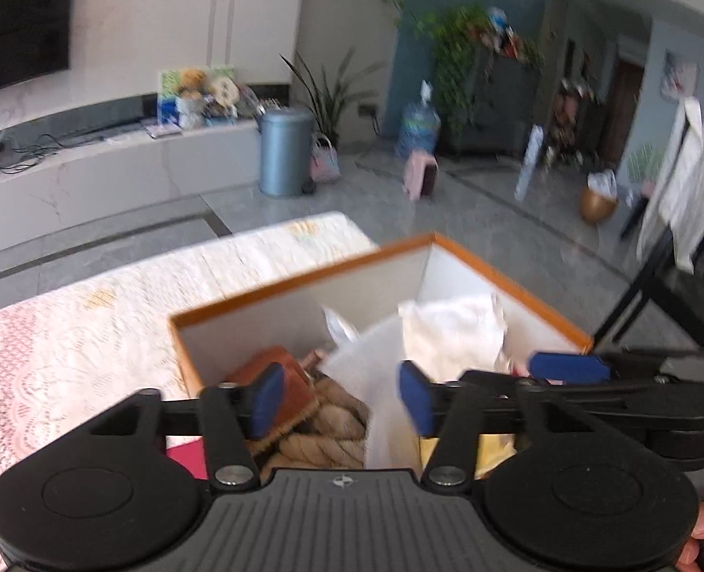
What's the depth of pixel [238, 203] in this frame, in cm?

About 151.5 centimeters from the camera.

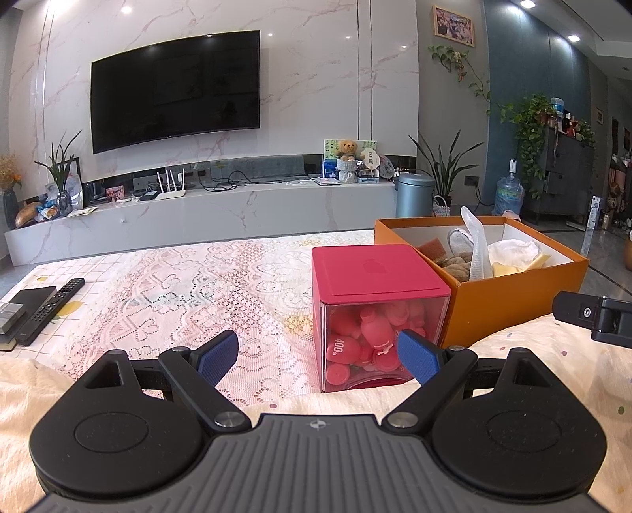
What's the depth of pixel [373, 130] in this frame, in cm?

About 189.2 centimeters from the camera.

